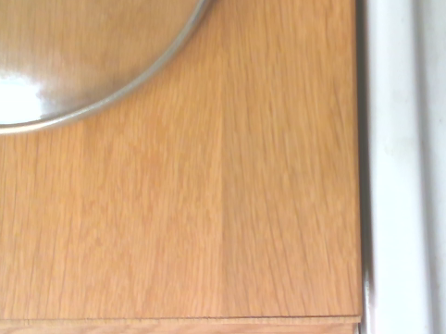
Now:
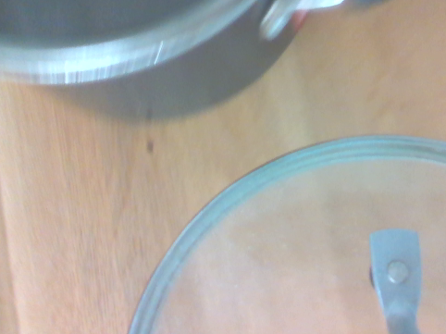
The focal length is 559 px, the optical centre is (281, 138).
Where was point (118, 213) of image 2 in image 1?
out of view
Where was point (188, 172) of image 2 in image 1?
out of view
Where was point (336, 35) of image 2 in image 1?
out of view
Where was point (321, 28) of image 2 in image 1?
out of view
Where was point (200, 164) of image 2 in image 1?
out of view
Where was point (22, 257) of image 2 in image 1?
out of view
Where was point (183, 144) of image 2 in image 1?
out of view
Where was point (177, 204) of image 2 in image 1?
out of view
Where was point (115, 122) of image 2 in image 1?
out of view
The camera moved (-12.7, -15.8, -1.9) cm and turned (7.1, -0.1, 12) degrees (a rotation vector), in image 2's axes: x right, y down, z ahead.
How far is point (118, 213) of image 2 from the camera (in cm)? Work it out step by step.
Match in image 1: out of view, so can't triangulate
Estimated depth ≈ 27.2 cm
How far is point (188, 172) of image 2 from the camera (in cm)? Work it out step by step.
Match in image 1: out of view, so can't triangulate
Estimated depth ≈ 27.4 cm
